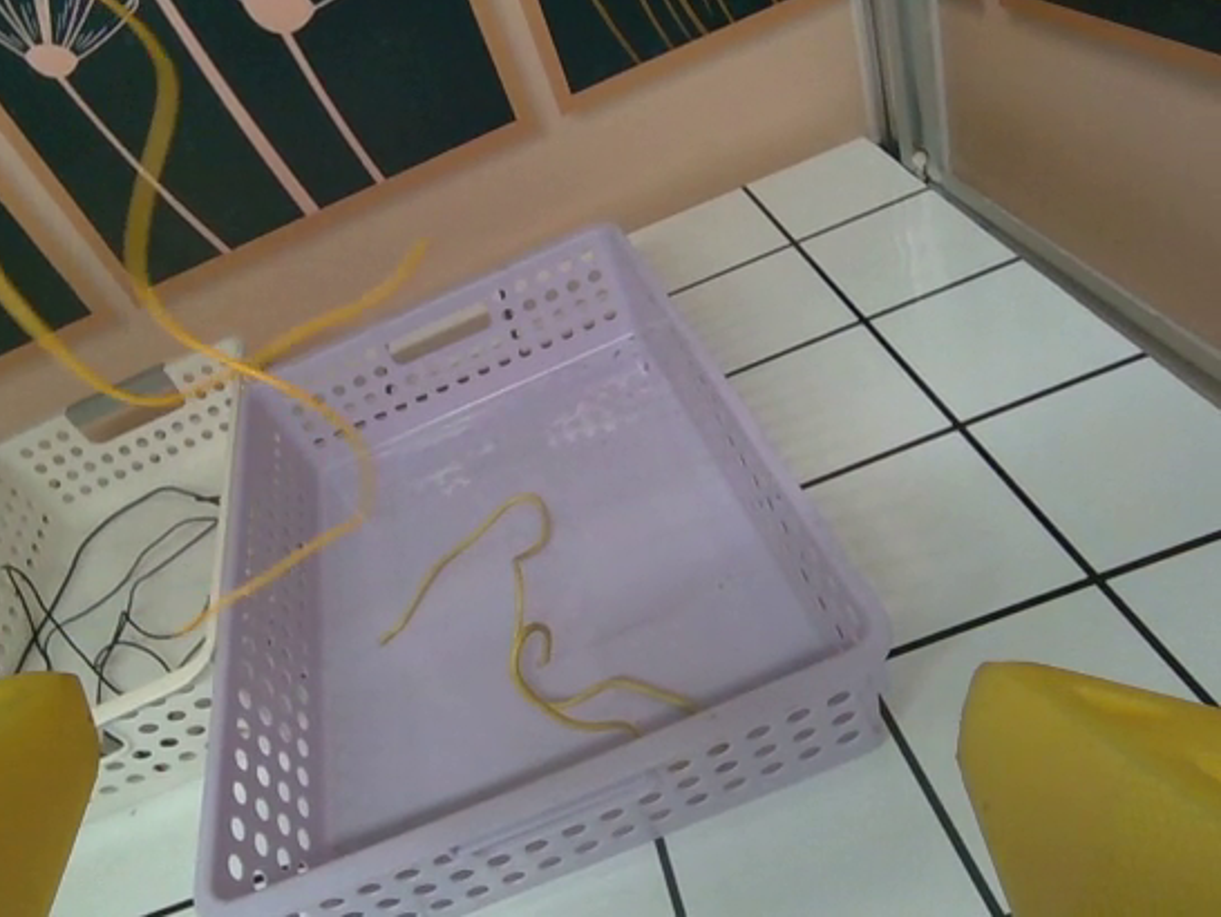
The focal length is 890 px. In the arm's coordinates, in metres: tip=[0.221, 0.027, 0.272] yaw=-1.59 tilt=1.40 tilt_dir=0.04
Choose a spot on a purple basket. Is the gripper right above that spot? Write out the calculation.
Purple basket: pixel (287, 636)
Going straight down, the gripper lands: below the picture
Error right in the picture ≈ -0.212 m
Error up in the picture ≈ 0.229 m
Picture right, in the arm's axes = (cos(yaw), sin(yaw)) = (cos(-1.59), sin(-1.59)) = (-0.019, -1.000)
Picture up, in the arm's axes = (-sin(yaw), cos(yaw)) = (1.000, -0.019)
Move = error right · picture right + error up · picture up = -0.212 · (-0.019, -1.000) + 0.229 · (1.000, -0.019) = (0.233, 0.208) m
Goal = tip + move = (0.221, 0.027) + (0.233, 0.208) = (0.454, 0.235) m
Distance to move = √(0.233² + 0.208²) = 0.312 m
Lined up (within 0.02 m)? 0.312 ≥ 0.02, so no
